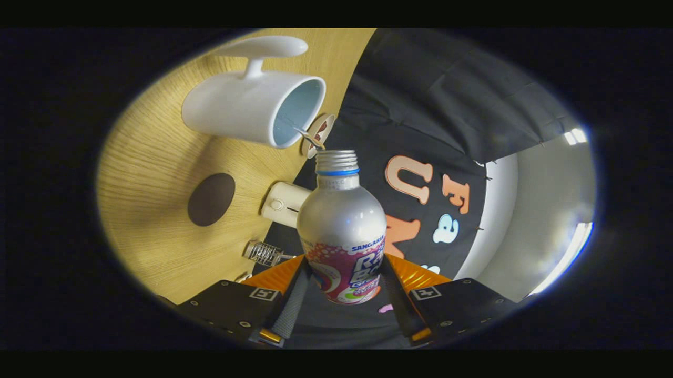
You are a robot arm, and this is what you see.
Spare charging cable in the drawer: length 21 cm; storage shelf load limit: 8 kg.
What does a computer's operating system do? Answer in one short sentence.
It manages the computer's hardware and lets other programs run.
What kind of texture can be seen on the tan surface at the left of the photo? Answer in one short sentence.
It has a wood grain texture.
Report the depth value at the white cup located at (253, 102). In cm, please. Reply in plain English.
About 7 cm from the camera.
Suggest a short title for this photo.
Robot gripper holding a metal bottle
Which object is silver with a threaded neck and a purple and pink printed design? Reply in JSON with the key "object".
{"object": "bottle"}
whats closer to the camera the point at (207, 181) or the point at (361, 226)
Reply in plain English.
Closer: the point at (361, 226)
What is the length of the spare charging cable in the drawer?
21 cm
